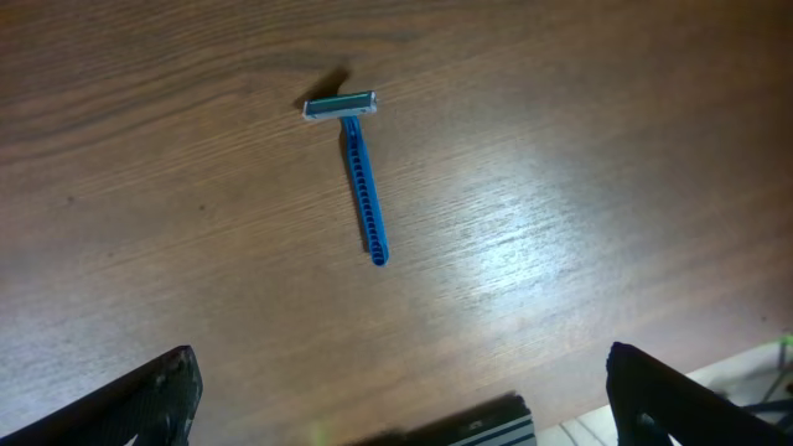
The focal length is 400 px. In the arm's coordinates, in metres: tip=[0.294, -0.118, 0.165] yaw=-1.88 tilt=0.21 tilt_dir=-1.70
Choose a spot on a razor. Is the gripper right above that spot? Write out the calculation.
Razor: pixel (359, 174)
Where the gripper would land: (337, 172)
Error right in the picture ≈ 0.013 m
Error up in the picture ≈ 0.000 m
Picture right, in the arm's axes = (cos(yaw), sin(yaw)) = (cos(-1.88), sin(-1.88)) = (-0.304, -0.953)
Picture up, in the arm's axes = (-sin(yaw), cos(yaw)) = (0.953, -0.304)
Move = error right · picture right + error up · picture up = 0.013 · (-0.304, -0.953) + 0.000 · (0.953, -0.304) = (-0.004, -0.012) m
New position = tip + move = (0.294, -0.118) + (-0.004, -0.012) = (0.290, -0.130) m
Distance to move = √((-0.004)² + (-0.012)²) = 0.013 m
Lined up (within 0.02 m)? 0.013 < 0.02, so yes
